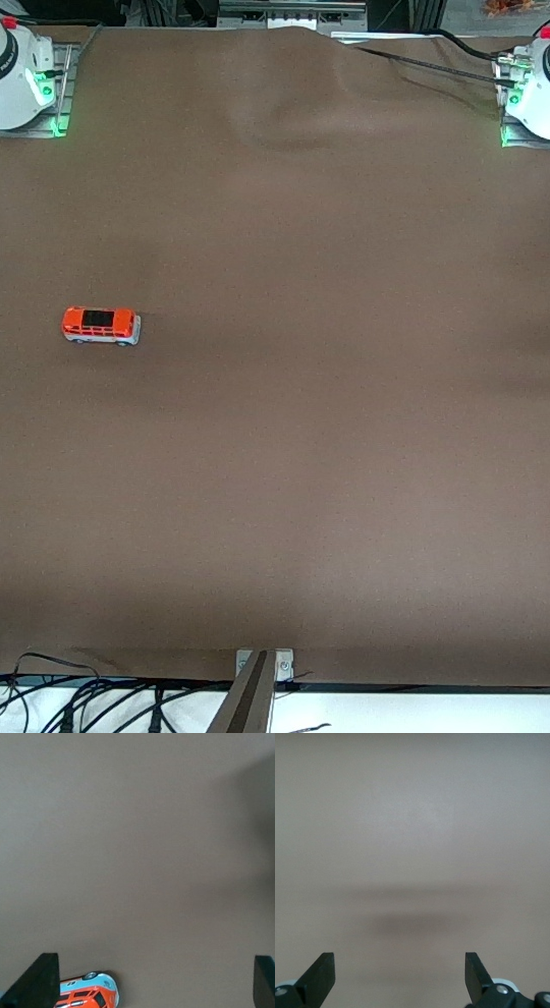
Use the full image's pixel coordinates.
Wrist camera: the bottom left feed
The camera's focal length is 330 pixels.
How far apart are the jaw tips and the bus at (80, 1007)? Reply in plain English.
Something like 26.0 cm.

